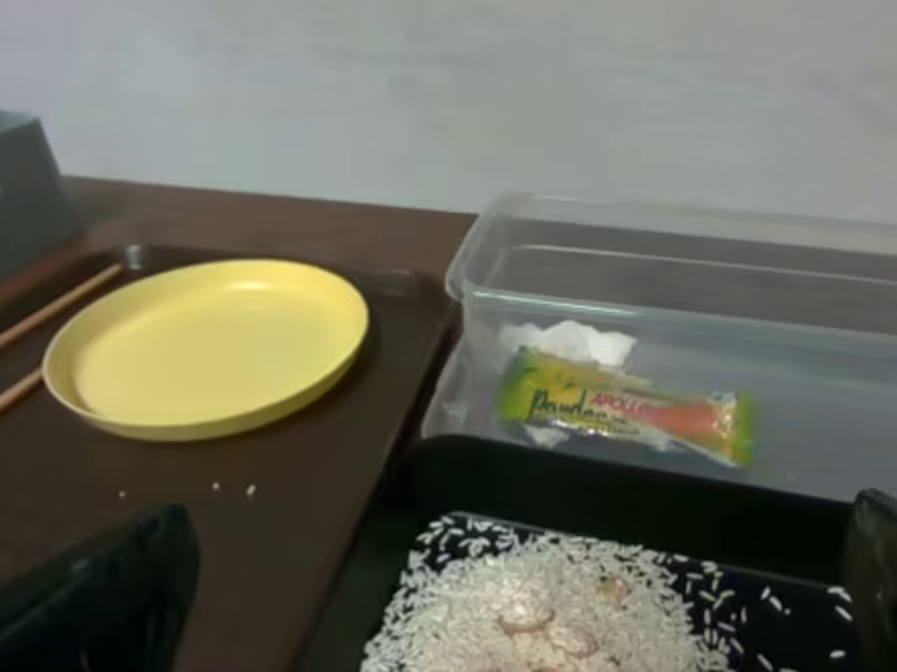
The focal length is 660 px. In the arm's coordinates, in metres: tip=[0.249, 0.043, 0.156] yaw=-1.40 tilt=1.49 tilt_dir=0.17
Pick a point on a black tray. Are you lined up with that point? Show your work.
Black tray: pixel (770, 533)
Going straight down, the gripper lands: below the picture
Error right in the picture ≈ 0.111 m
Error up in the picture ≈ 0.132 m
Picture right, in the arm's axes = (cos(yaw), sin(yaw)) = (cos(-1.40), sin(-1.40)) = (0.170, -0.985)
Picture up, in the arm's axes = (-sin(yaw), cos(yaw)) = (0.985, 0.170)
Move = error right × picture right + error up × picture up = 0.111 × (0.170, -0.985) + 0.132 × (0.985, 0.170) = (0.149, -0.087) m
Goal = tip + move = (0.249, 0.043) + (0.149, -0.087) = (0.398, -0.044) m
Distance to move = √(0.149² + (-0.087)²) = 0.173 m
Lined up (within 0.02 m)? 0.173 ≥ 0.02, so no
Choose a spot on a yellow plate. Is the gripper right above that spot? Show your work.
Yellow plate: pixel (217, 345)
Going straight down, the gripper lands: below the picture
Error right in the picture ≈ -0.187 m
Error up in the picture ≈ 0.291 m
Picture right, in the arm's axes = (cos(yaw), sin(yaw)) = (cos(-1.40), sin(-1.40)) = (0.170, -0.985)
Picture up, in the arm's axes = (-sin(yaw), cos(yaw)) = (0.985, 0.170)
Move = error right × picture right + error up × picture up = -0.187 × (0.170, -0.985) + 0.291 × (0.985, 0.170) = (0.255, 0.234) m
Goal = tip + move = (0.249, 0.043) + (0.255, 0.234) = (0.504, 0.277) m
Distance to move = √(0.255² + 0.234²) = 0.346 m
Lined up (within 0.02 m)? 0.346 ≥ 0.02, so no
